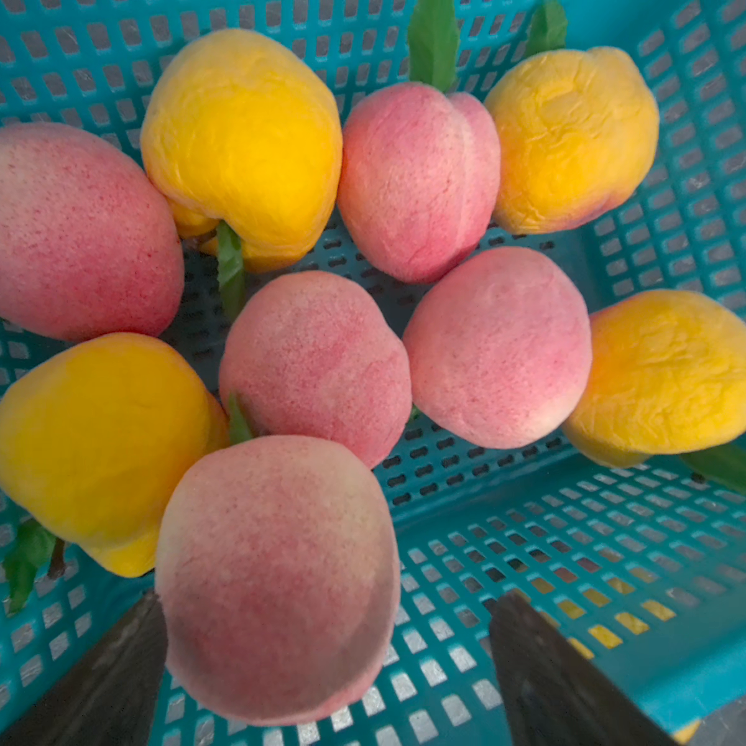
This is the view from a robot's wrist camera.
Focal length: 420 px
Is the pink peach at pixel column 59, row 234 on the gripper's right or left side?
left
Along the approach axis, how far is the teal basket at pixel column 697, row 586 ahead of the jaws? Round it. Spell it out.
three centimetres
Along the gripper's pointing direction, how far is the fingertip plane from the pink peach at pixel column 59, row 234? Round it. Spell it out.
seven centimetres
